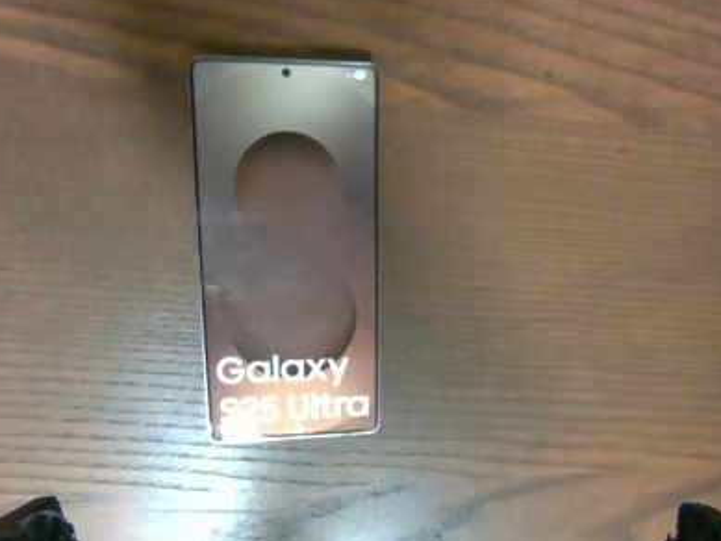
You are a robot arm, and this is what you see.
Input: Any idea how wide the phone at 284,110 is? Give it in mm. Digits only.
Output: 76
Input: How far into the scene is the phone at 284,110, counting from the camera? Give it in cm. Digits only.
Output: 24.7
